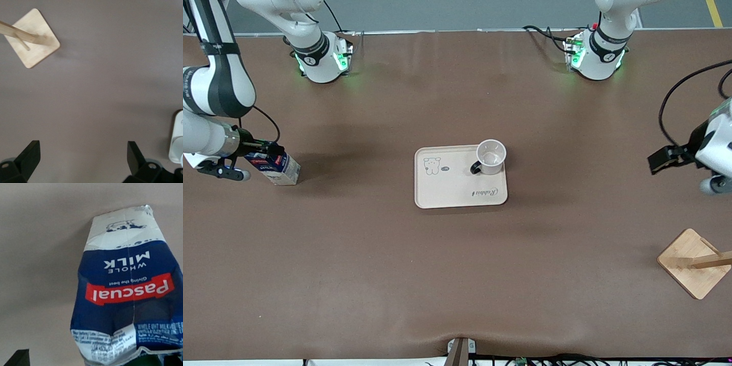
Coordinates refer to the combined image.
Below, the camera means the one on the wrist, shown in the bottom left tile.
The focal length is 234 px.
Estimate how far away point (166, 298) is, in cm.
12.3
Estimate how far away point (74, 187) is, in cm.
26.9
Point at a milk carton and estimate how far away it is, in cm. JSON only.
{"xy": [130, 315], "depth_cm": 11.6}
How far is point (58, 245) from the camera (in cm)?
29.9
